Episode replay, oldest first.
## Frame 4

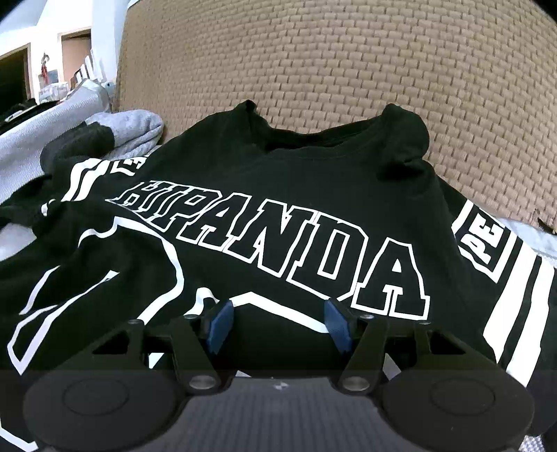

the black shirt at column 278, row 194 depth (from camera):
22.1 centimeters
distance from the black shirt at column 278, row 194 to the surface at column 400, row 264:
11.7 centimeters
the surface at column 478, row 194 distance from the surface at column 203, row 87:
40.4 centimeters
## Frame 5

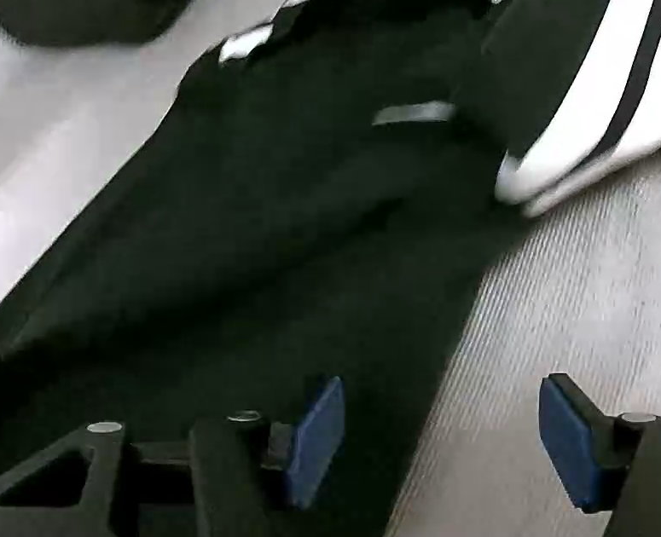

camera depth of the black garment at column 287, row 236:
23.7 centimeters
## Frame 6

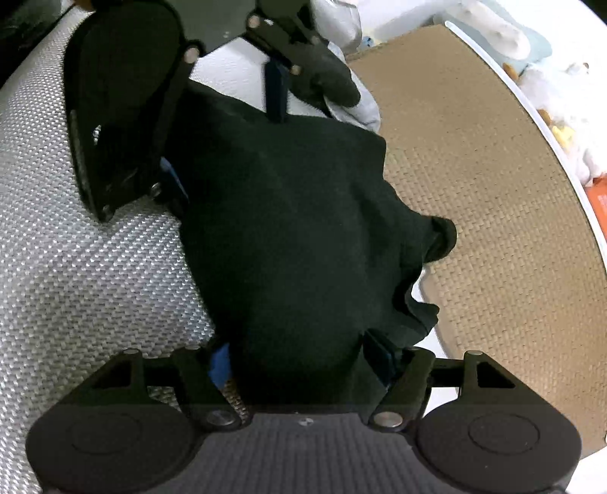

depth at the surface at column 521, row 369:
35.8 centimeters
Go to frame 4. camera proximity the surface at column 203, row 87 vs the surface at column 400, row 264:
the surface at column 400, row 264
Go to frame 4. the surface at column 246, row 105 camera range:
30.4 centimeters
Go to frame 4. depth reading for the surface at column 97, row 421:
3.4 centimeters
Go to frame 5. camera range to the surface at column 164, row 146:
31.9 centimeters
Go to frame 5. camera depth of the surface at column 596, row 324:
19.6 centimeters
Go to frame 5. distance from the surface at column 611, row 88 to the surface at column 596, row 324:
9.0 centimeters
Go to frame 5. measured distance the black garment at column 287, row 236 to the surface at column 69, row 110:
26.3 centimeters
